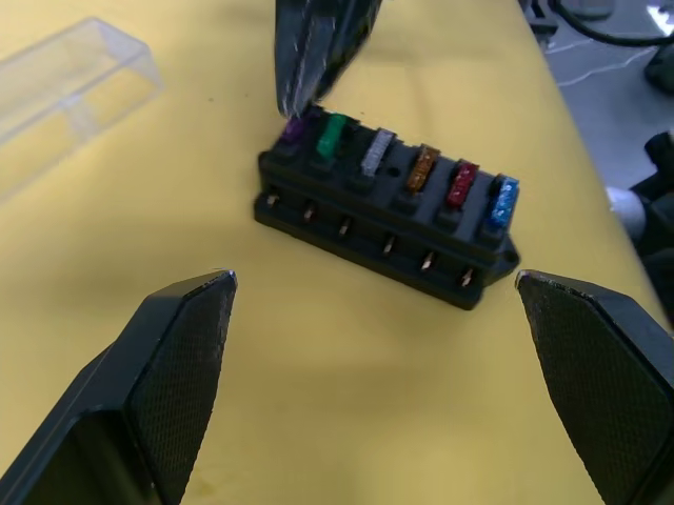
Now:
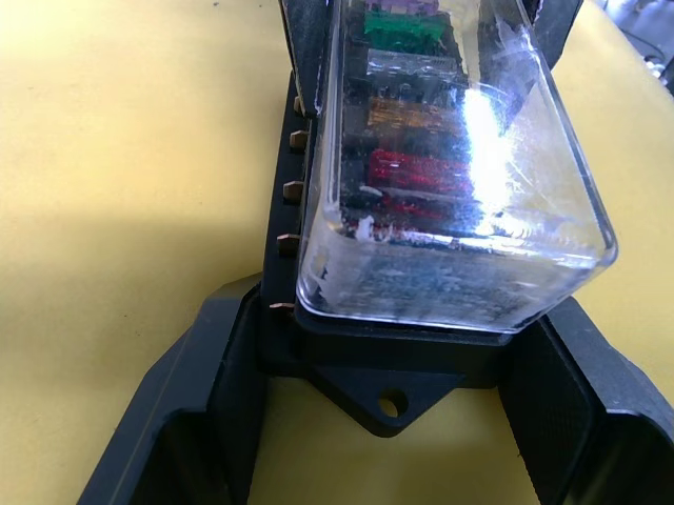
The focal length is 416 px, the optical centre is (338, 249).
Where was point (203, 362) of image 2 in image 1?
on the gripper
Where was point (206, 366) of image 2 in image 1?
on the gripper
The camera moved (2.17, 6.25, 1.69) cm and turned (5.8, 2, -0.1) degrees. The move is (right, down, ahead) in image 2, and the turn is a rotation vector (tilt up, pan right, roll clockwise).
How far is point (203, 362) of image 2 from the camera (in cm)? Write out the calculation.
Same point in image 1: it moves with the camera, so can't triangulate
Depth ≈ 6.2 cm
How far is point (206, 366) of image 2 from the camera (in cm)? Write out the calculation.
Same point in image 1: it moves with the camera, so can't triangulate
Depth ≈ 6.2 cm
